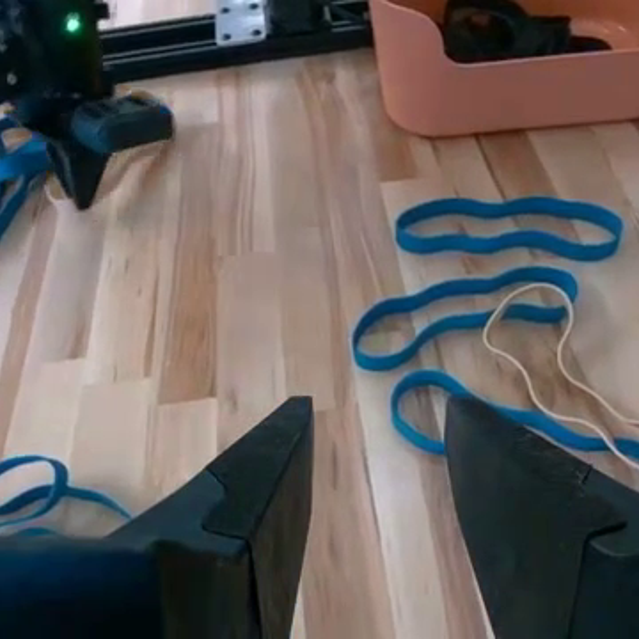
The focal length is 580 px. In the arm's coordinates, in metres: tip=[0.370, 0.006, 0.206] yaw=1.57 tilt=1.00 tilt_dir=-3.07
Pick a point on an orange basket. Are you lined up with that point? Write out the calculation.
Orange basket: at (449, 98)
Where the gripper would land, going straight down: (405, 627)
Offset right in the image: about 0.062 m
Offset up in the image: about 0.354 m
Image right, in the arm's axes = (cos(yaw), sin(yaw)) = (cos(1.57), sin(1.57)) = (0.001, 1.000)
Image up, in the arm's axes = (-sin(yaw), cos(yaw)) = (-1.000, 0.001)
Move = offset right * image right + offset up * image up = 0.062 * (0.001, 1.000) + 0.354 * (-1.000, 0.001) = (-0.354, 0.062) m
Target = tip + move = (0.370, 0.006) + (-0.354, 0.062) = (0.016, 0.068) m
Distance to move = sqrt((-0.354)^2 + 0.062^2) = 0.359 m
Lined up (within 0.02 m)? 0.359 >= 0.02, so no
